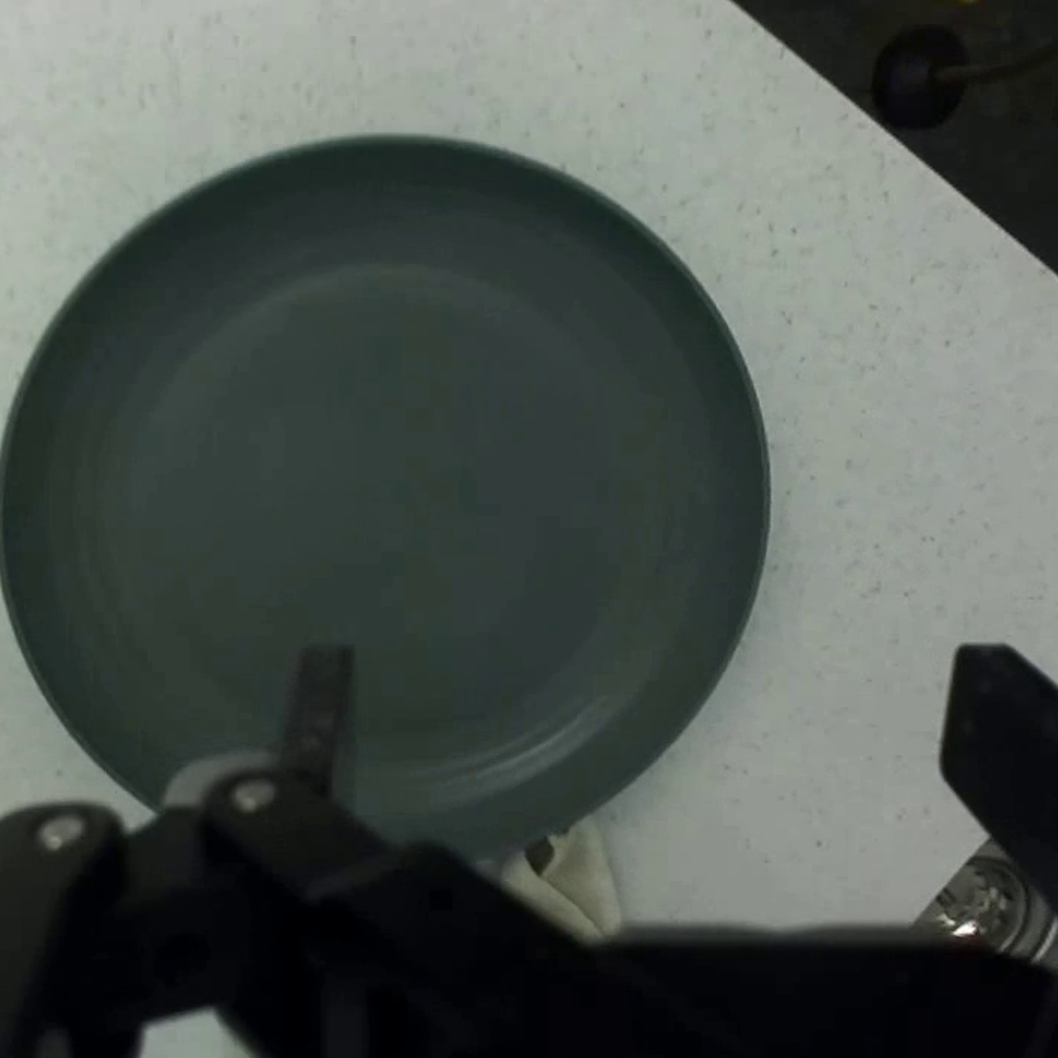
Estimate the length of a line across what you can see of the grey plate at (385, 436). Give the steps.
Physical size ≈ 25.5 cm
Opposite edges: (9, 429), (764, 542)
Apparent size = sqrt((764 - 9)^2 + (542 - 429)^2) = 763 px
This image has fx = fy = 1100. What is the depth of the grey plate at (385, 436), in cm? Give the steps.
Depth = focal length * physical size / apparent size = 1100 * 25.5 / 763 = 36.8 cm
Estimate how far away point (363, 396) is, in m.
0.379
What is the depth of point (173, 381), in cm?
36.7
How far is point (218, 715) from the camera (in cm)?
40.2
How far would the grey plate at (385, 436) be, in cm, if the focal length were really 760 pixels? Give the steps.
Depth = focal length * physical size / apparent size = 760 * 25.5 / 763 = 25.4 cm
